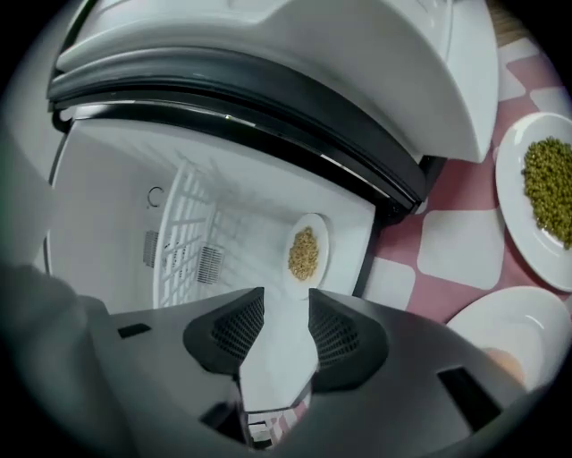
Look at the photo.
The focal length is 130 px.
I'd like to know the distance between point (x=333, y=122) and point (x=335, y=275). (Unit: cm) Round it. Reply in plain English.
Answer:
roughly 16 centimeters
What's the camera depth reading for point (x=176, y=232) (cm)? Round it. Reply in plain English.
Answer:
Estimated at 14 centimeters.
So how far away from us is point (x=333, y=122) in this picture (cm)? Round it. Reply in plain English.
Answer:
Point (x=333, y=122) sits about 6 centimeters away.
How far is point (x=183, y=210) away from point (x=359, y=229) (cm)? Round it. Reply in plain English.
Answer:
They're about 22 centimeters apart.
